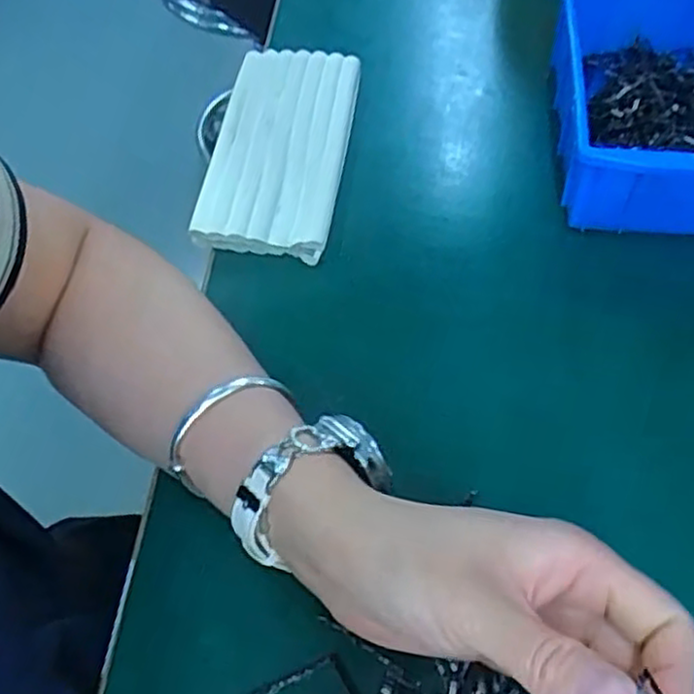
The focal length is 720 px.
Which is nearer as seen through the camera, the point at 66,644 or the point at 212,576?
the point at 66,644

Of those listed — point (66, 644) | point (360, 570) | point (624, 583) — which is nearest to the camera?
point (624, 583)

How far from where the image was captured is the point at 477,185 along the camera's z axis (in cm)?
47.5

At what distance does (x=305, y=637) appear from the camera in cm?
30.3

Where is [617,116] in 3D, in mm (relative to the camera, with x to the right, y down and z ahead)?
(176, -148, 465)

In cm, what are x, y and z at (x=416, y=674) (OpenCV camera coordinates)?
(2.9, 13.8, 28.8)

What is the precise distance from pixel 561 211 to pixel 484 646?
12.09 inches

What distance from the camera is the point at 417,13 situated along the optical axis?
1.948 feet

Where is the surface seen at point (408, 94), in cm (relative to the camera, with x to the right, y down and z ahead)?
(4.6, -17.8, 53.2)

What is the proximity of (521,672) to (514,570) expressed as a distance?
33mm

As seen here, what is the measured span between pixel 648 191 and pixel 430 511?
25.6cm

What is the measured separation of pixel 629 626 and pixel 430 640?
64 millimetres

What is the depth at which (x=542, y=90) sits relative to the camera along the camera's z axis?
0.519 m

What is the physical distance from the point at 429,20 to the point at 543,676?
526 millimetres

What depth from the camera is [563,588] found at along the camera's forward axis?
21.9 cm

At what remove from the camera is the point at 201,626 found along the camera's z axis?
1.024ft

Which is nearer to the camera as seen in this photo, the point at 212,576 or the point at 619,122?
the point at 212,576

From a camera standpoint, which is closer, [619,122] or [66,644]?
[66,644]

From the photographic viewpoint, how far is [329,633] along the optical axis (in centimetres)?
30.4

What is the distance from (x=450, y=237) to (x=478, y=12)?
0.251 meters

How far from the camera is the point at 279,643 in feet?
0.996

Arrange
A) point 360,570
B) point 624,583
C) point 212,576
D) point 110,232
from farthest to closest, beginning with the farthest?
point 110,232 → point 212,576 → point 360,570 → point 624,583

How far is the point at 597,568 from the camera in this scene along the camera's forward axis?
21.6 centimetres
